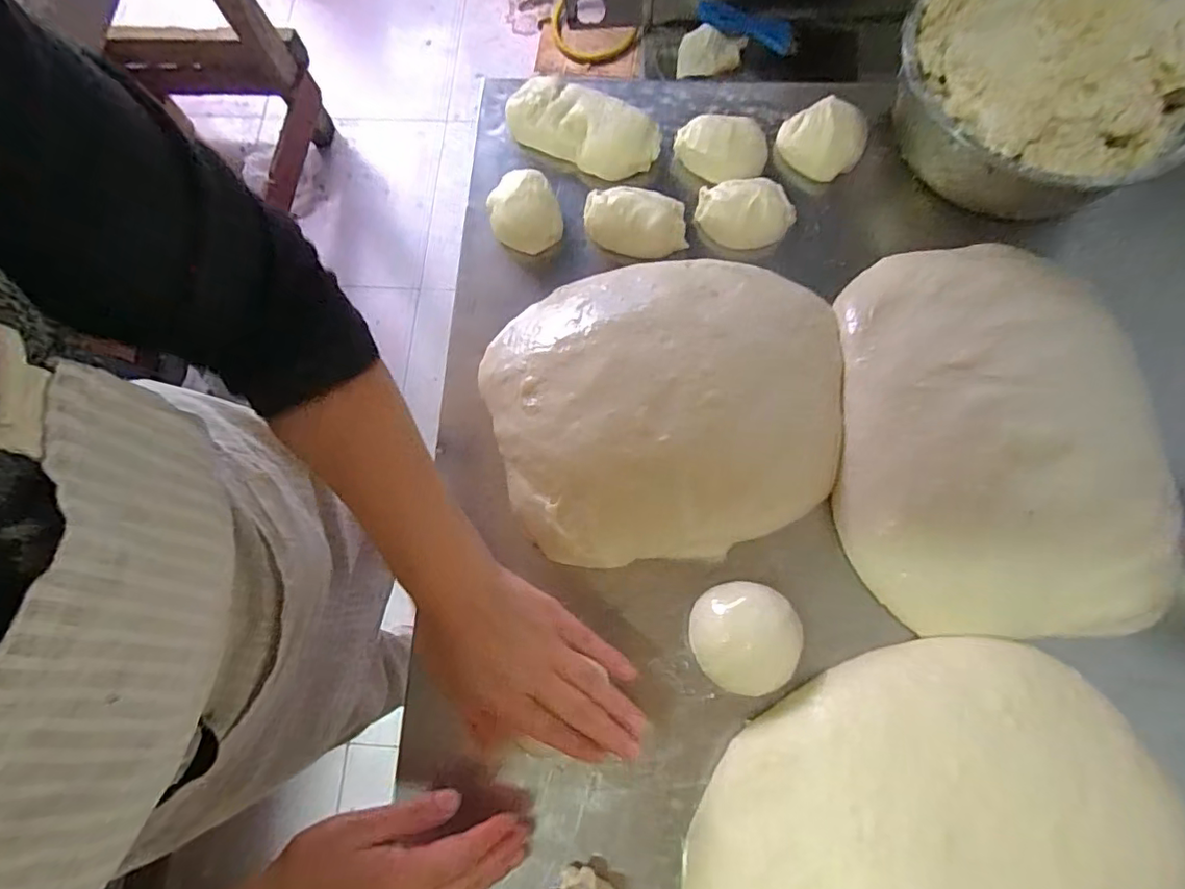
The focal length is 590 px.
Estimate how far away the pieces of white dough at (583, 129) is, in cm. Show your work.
Opposite edges: (510, 96), (655, 161)
Actual size ~ 14.8 cm
Size in pixels = sqrt((655 - 510)**2 + (161 - 96)**2) = 159 px
Depth = focal length * actual size / size in pixels = 590 * 14.8 / 159 = 54.9 cm
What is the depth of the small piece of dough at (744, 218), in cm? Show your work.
Opposite edges: (693, 214), (796, 214)
Actual size ~ 9.2 cm
Size in pixels = 796 - 693 = 103 px
Depth = focal length * actual size / size in pixels = 590 * 9.2 / 103 = 52.7 cm
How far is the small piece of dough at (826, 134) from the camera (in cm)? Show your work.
Opposite edges: (782, 161), (864, 114)
Actual size ~ 8.7 cm
Size in pixels = sqrt((864 - 782)**2 + (161 - 114)**2) = 95 px
Depth = focal length * actual size / size in pixels = 590 * 8.7 / 95 = 54.0 cm
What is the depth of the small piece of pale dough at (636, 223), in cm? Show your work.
Opposite edges: (583, 214), (686, 232)
Actual size ~ 9.3 cm
Size in pixels = sqrt((686 - 583)**2 + (232 - 214)**2) = 105 px
Depth = focal length * actual size / size in pixels = 590 * 9.3 / 105 = 52.3 cm
